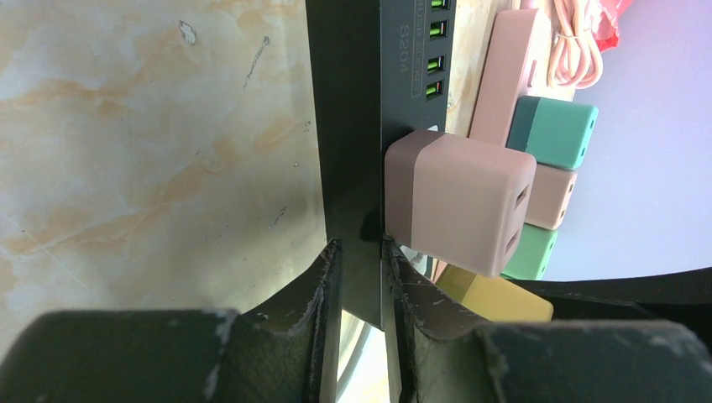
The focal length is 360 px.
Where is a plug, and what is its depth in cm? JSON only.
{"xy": [458, 180], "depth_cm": 11.2}
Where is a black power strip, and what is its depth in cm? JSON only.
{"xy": [379, 41], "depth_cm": 10.7}
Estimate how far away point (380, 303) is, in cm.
16.3
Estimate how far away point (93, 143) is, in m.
0.085
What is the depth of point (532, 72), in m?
0.247
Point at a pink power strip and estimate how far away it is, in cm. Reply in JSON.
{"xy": [522, 25], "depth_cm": 23.1}
